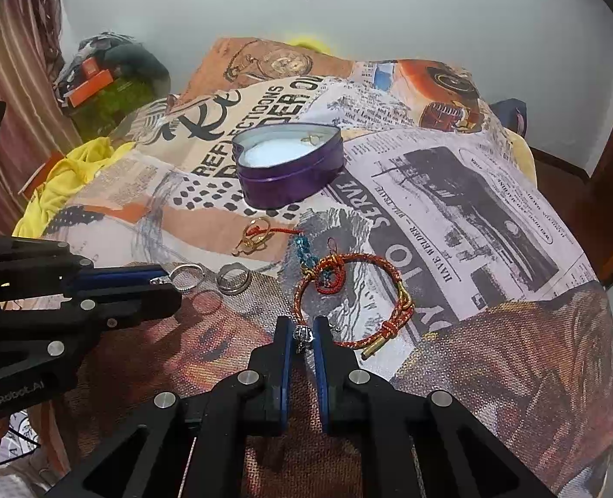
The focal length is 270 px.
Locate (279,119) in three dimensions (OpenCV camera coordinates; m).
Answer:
(-0.032, -0.160, 0.300)

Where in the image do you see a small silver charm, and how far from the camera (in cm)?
(303, 334), 12.5 cm

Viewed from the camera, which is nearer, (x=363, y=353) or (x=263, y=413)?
(x=263, y=413)

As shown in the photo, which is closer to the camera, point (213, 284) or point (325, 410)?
point (325, 410)

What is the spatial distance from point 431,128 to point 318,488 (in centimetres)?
39.4

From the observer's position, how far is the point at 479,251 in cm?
14.5

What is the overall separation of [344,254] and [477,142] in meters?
0.250

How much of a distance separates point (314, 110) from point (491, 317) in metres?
0.296

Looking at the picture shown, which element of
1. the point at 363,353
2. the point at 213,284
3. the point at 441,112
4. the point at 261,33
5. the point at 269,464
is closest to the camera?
the point at 269,464

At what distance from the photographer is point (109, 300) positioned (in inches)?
3.66

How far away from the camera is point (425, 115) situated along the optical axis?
0.325m

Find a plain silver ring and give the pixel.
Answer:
(233,278)

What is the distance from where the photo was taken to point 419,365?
10.8 cm

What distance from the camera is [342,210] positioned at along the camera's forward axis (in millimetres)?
184

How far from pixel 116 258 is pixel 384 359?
17.9 centimetres

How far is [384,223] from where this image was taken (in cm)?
17.1

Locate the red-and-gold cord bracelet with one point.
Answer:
[351, 299]

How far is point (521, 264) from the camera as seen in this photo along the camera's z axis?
0.444 ft

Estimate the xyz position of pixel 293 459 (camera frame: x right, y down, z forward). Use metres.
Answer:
(-0.004, 0.087, 0.085)

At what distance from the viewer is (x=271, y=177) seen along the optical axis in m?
0.186
